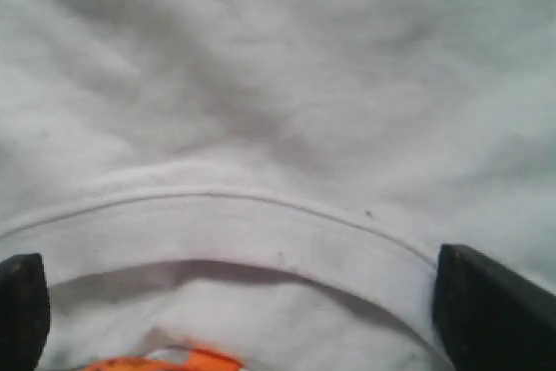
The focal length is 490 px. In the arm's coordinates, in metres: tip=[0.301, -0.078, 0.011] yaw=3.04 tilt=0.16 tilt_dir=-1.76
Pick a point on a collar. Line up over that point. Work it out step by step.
Collar: pixel (218, 226)
Where the gripper would land: (239, 259)
Error right in the picture ≈ -0.007 m
Error up in the picture ≈ 0.008 m
Picture right, in the arm's axes = (cos(yaw), sin(yaw)) = (cos(3.04), sin(3.04)) = (-0.995, 0.101)
Picture up, in the arm's axes = (-sin(yaw), cos(yaw)) = (-0.101, -0.995)
Move = error right · picture right + error up · picture up = -0.007 · (-0.995, 0.101) + 0.008 · (-0.101, -0.995) = (0.006, -0.009) m
New position = tip + move = (0.301, -0.078) + (0.006, -0.009) = (0.307, -0.087) m
Distance to move = √(0.006² + (-0.009)²) = 0.011 m
Lined up before moving (within 0.02 m)? 0.011 < 0.02, so yes
